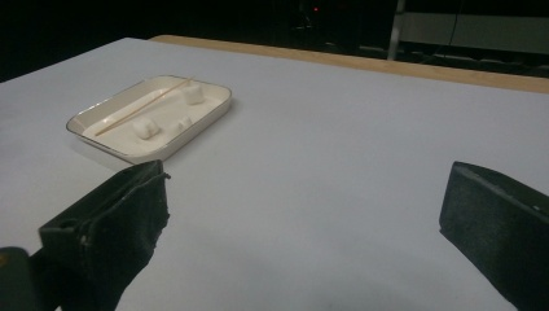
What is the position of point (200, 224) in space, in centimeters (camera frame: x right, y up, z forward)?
(-5.6, -5.3, 21.4)

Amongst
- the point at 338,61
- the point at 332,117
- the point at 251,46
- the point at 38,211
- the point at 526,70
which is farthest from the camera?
the point at 526,70

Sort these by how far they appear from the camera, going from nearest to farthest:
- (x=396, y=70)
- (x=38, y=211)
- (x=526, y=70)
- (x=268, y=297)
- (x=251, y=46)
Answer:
(x=268, y=297)
(x=38, y=211)
(x=396, y=70)
(x=251, y=46)
(x=526, y=70)

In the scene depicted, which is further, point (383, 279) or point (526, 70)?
point (526, 70)

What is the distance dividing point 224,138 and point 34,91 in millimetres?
366

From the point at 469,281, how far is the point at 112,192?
0.639ft

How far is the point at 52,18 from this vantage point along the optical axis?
1.00m

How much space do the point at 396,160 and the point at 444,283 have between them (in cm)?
11.2

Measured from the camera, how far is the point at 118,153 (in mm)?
267

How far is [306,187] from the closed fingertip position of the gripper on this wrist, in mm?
126

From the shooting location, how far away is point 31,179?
0.27m

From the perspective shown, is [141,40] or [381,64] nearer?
[381,64]

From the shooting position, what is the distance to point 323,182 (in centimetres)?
23.8

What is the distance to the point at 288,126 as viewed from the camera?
1.010ft

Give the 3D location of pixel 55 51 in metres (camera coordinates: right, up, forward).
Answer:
(-0.806, 0.383, 1.028)

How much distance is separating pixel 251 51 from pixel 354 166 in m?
0.40

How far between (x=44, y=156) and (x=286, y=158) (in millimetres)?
262

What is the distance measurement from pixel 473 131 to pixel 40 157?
1.464ft

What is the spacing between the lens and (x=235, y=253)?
193 millimetres

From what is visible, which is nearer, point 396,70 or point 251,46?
point 396,70

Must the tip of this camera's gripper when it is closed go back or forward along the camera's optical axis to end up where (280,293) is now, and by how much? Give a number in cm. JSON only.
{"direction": "forward", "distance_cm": 5.7}

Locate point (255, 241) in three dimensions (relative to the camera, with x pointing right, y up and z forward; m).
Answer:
(-0.013, -0.061, 0.199)

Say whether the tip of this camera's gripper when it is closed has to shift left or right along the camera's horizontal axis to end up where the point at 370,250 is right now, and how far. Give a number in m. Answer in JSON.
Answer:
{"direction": "right", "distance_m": 0.055}

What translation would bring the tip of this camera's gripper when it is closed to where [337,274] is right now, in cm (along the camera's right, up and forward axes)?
(3.1, -6.8, 6.3)

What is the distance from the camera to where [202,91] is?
0.36 m

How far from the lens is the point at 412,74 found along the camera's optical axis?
414 millimetres

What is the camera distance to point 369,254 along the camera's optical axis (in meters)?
0.18
